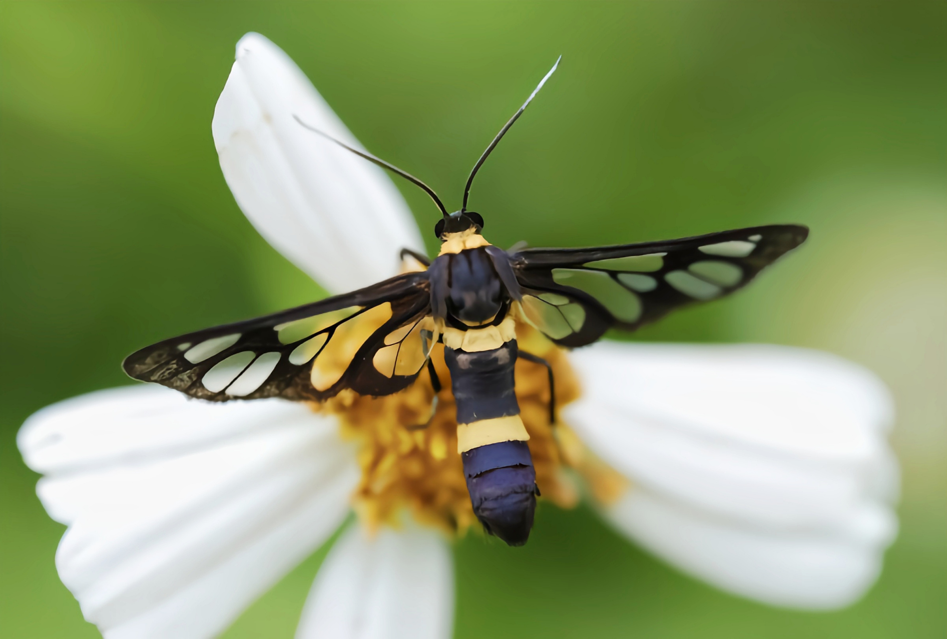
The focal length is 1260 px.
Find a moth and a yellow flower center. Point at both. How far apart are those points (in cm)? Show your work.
Moth: pixel (464, 330), depth: about 5.0 cm
Yellow flower center: pixel (436, 456), depth: about 5.4 cm
Gap across the image: about 0.6 cm
Depth gap = 5.4 - 5.0 = 0.4 cm
Distance = sqrt(gap across the image^2 + depth gap^2) = sqrt(0.6^2 + 0.4^2) = 0.7 cm
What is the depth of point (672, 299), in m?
0.05
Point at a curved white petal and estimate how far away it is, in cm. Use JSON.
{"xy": [745, 462], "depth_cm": 5.9}
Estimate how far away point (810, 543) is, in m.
0.06
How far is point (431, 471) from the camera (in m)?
0.06
